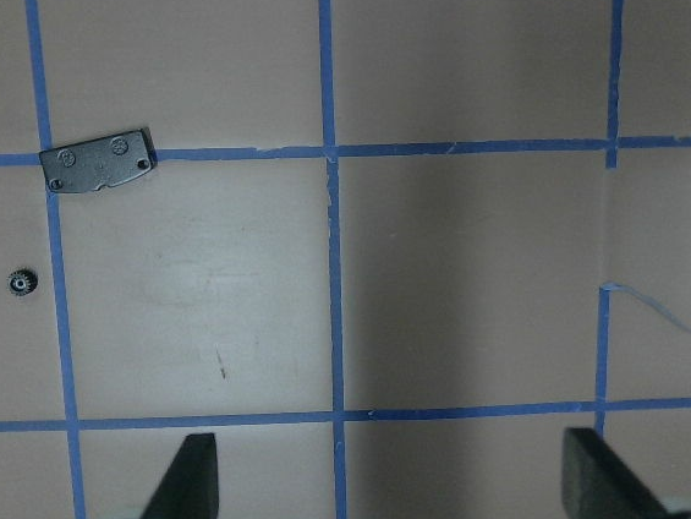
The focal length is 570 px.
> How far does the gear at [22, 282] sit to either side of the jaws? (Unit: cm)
left by 29cm
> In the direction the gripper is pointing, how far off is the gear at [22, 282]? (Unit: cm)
around 33cm
